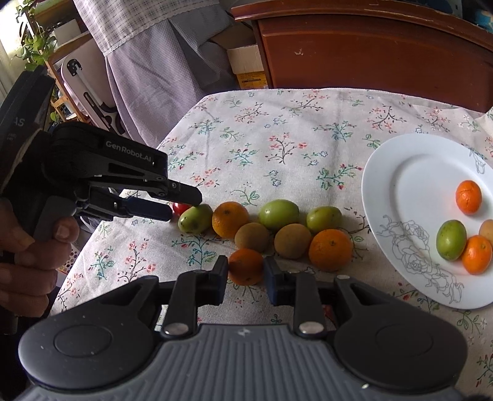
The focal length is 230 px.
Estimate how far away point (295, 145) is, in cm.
26.5
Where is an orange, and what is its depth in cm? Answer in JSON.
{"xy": [331, 248], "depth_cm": 15.4}
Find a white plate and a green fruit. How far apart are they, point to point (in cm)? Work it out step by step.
White plate: pixel (413, 176), depth ~ 18.9 cm
Green fruit: pixel (278, 213), depth ~ 18.9 cm
Difference in the image plane ~ 15.2 cm
Depth difference = 18.9 - 18.9 = 0.0 cm
Distance = sqrt(difference in the image plane**2 + depth difference**2) = sqrt(15.2**2 + 0.0**2) = 15.2 cm
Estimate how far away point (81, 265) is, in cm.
23.1
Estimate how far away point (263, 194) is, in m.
0.235
